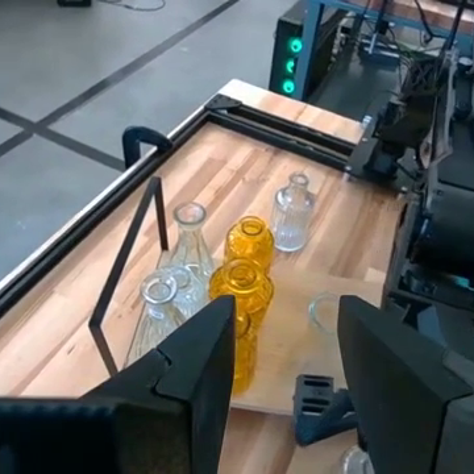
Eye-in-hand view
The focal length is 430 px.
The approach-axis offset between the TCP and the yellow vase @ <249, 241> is 38.2 cm.
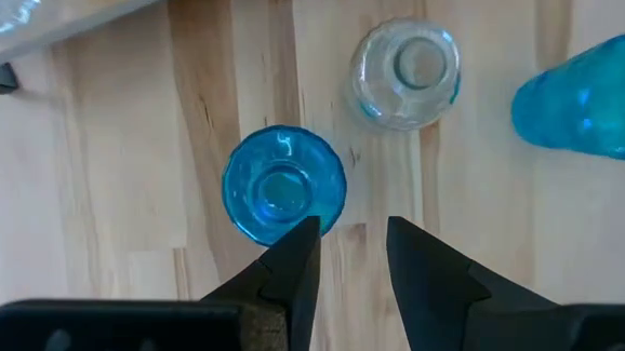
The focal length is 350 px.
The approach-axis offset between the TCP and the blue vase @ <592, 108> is 9.6 cm.
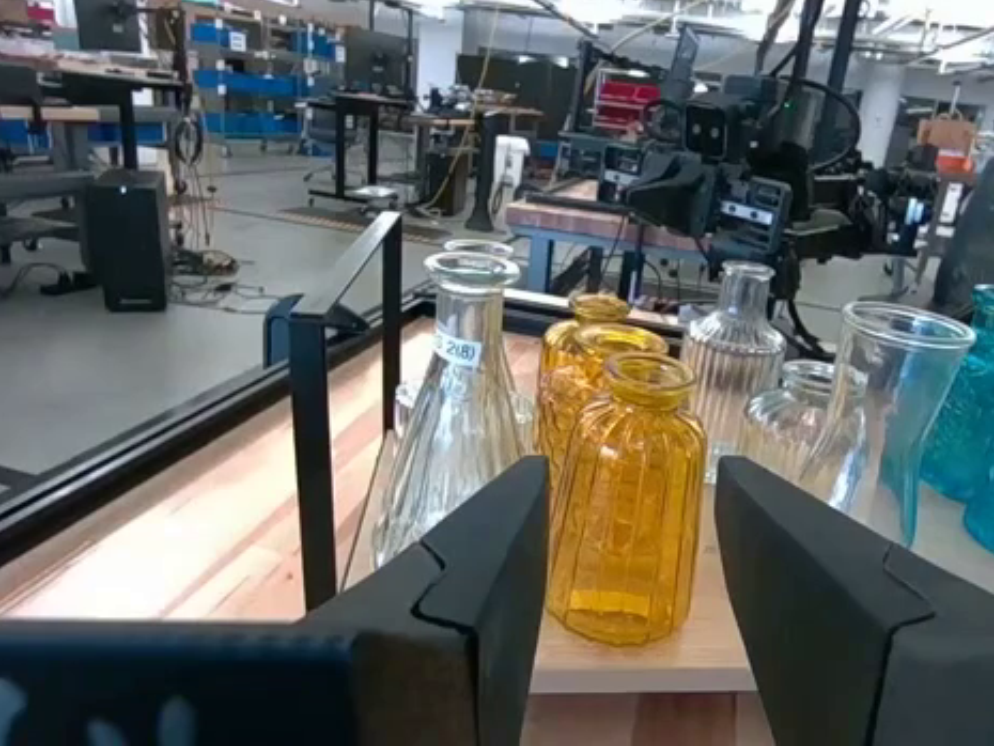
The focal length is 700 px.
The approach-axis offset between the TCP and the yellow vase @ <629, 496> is 13.8 cm.
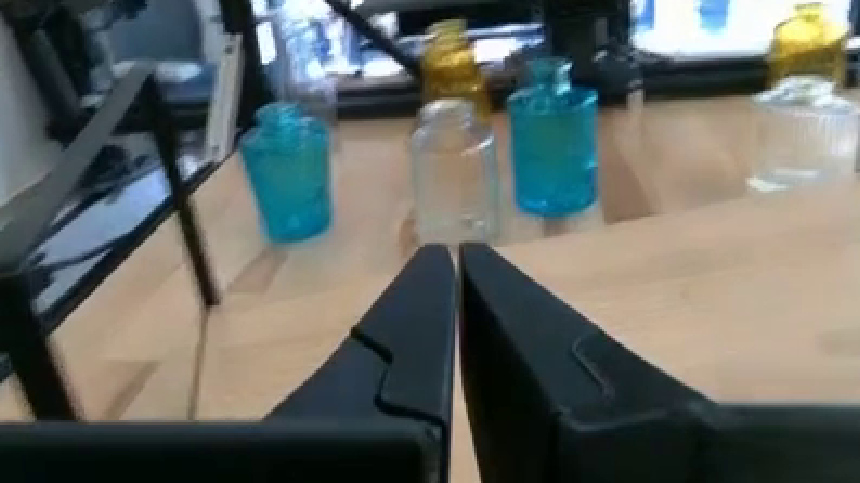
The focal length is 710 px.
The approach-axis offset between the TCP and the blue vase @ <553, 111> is 38.1 cm.
